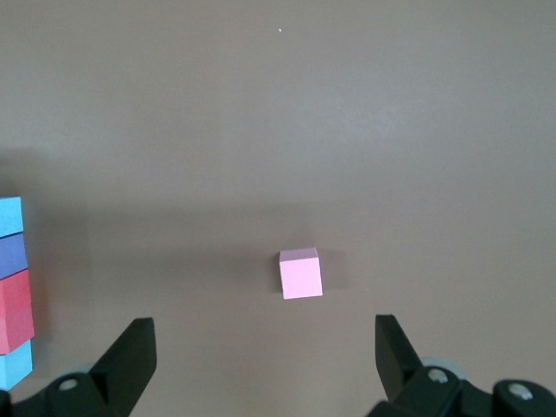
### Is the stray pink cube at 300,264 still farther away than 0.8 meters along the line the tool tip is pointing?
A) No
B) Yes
A) No

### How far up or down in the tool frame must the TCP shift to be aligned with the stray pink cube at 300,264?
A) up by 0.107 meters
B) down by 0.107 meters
B) down by 0.107 meters

